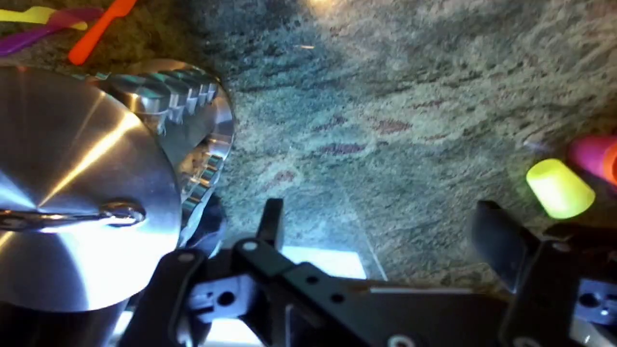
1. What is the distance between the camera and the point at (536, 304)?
Somewhere near 0.083 meters.
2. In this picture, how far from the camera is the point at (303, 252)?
Roughly 0.738 meters.
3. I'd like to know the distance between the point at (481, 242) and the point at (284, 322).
Roughly 0.098 meters.
